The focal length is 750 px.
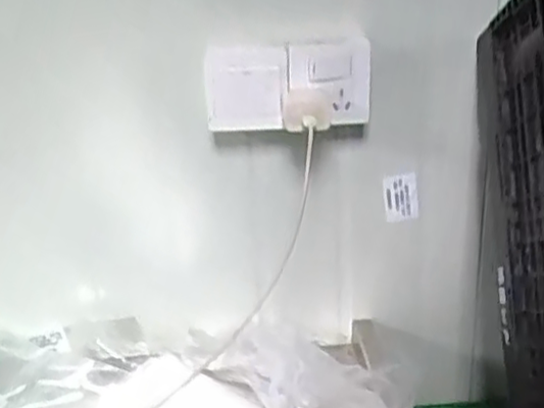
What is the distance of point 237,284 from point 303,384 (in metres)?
0.17

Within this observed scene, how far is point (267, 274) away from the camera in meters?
0.93

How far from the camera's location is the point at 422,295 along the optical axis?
4.346 feet

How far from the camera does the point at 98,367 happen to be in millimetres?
919

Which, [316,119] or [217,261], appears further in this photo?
[217,261]

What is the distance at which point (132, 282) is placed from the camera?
914mm

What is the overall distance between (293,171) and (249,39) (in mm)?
181

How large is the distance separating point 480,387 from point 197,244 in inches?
16.56

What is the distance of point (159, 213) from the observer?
0.87 meters

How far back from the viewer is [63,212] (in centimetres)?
88.5

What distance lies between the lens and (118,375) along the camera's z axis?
90.2 cm

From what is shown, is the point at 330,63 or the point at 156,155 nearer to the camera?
the point at 330,63

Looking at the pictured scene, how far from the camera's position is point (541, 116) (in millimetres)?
646

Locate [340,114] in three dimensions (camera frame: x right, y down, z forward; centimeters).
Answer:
(7.0, -9.2, 76.6)

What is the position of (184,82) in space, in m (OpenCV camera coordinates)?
(-0.091, -0.127, 0.778)

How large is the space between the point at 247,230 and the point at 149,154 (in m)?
0.15

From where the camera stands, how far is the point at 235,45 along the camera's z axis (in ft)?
2.37

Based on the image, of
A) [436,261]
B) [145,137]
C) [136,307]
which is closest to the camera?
[145,137]

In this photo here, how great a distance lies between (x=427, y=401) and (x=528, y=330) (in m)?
0.31

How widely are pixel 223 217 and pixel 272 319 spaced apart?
0.14 meters

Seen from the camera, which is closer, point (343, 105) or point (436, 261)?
point (343, 105)

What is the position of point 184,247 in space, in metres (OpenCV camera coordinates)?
(-0.103, 0.051, 0.885)

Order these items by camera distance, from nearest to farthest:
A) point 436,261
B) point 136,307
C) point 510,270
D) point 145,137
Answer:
point 510,270
point 145,137
point 136,307
point 436,261
